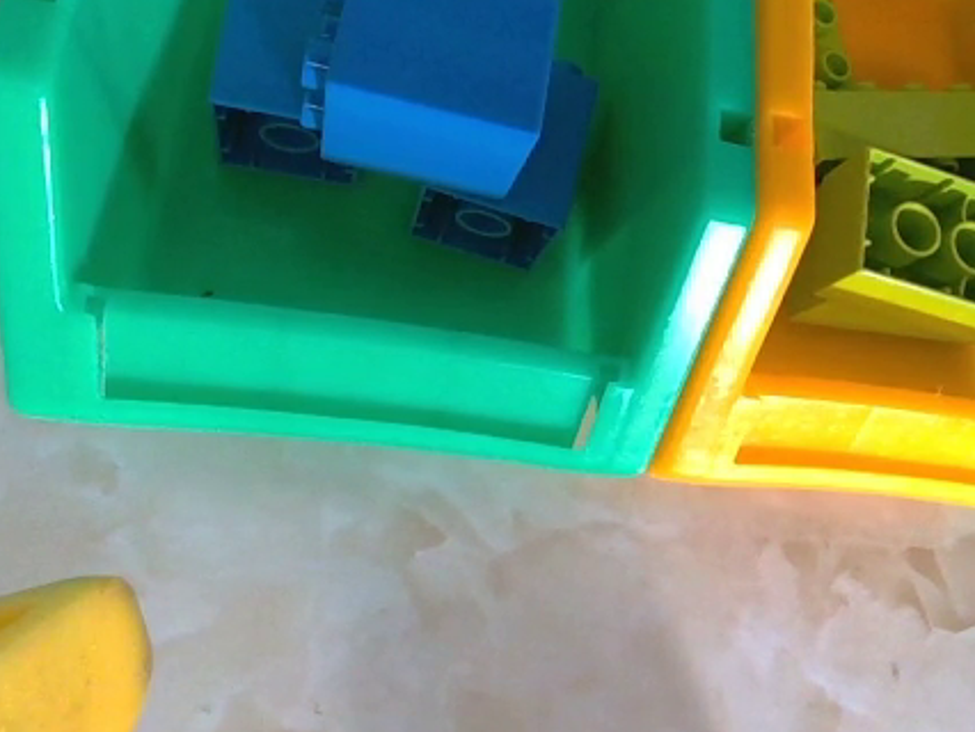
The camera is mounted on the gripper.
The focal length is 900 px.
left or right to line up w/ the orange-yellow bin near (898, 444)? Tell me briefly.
Right, judging by the image.
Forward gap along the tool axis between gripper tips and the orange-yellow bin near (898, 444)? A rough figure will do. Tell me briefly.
10 cm.
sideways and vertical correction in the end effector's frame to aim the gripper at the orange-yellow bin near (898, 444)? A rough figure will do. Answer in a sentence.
Go 7 cm right and 4 cm down.
